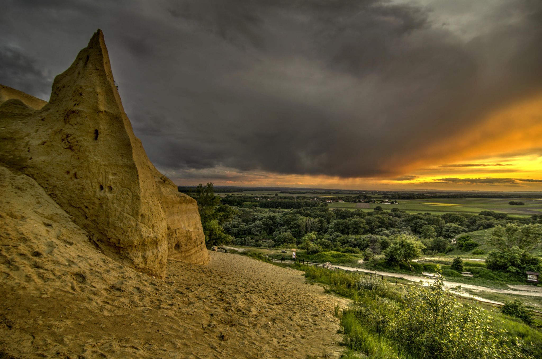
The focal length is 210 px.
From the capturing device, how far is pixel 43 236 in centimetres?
518

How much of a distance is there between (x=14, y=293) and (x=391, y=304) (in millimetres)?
12106

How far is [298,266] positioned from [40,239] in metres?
24.1

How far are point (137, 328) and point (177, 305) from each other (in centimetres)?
166

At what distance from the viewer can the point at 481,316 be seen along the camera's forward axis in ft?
29.9

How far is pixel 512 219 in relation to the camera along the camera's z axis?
68562 millimetres

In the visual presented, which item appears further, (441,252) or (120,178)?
(441,252)

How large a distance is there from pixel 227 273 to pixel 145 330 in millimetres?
9883

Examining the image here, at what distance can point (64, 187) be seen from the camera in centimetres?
643

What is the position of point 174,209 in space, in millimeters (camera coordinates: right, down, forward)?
(-5975, 1834, 12938)

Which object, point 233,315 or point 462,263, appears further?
point 462,263

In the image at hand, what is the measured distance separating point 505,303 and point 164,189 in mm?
25182

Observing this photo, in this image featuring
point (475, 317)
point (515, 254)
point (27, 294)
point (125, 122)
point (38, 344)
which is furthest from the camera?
point (515, 254)

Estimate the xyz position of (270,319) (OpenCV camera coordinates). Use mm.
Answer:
(-33, 4930, 7375)

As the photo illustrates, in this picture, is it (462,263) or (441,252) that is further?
(441,252)

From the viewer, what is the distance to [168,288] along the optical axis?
6875 mm

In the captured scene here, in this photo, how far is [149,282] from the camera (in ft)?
21.6

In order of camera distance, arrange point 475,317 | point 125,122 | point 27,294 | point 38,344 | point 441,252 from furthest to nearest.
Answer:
point 441,252, point 125,122, point 475,317, point 27,294, point 38,344

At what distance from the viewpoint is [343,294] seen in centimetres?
1373

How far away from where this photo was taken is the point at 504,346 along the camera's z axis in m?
6.48

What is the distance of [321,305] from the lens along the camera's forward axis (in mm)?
10656

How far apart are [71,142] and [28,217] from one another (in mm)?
2634

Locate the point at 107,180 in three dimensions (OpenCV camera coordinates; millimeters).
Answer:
(-5389, 30, 6902)
